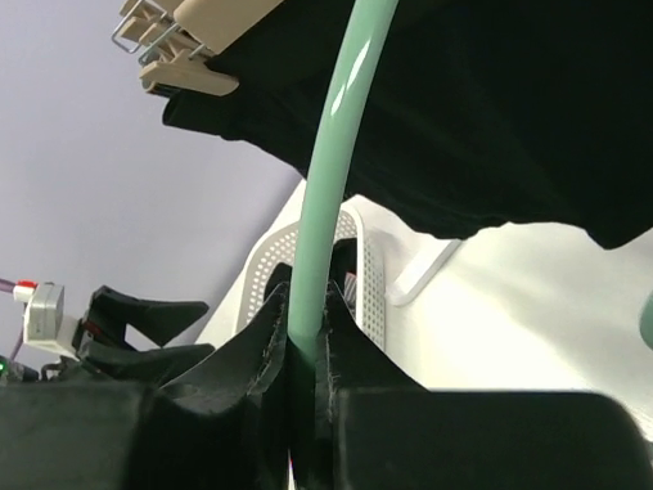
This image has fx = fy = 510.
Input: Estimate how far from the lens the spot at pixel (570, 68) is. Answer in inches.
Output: 7.9 in
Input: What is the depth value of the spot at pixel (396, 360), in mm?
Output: 651 mm
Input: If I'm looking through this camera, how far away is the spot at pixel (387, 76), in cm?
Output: 23.8 cm
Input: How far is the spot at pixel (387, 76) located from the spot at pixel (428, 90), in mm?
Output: 21 mm
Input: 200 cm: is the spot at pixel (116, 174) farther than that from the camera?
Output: Nope
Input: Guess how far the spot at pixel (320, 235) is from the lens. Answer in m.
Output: 0.100 m
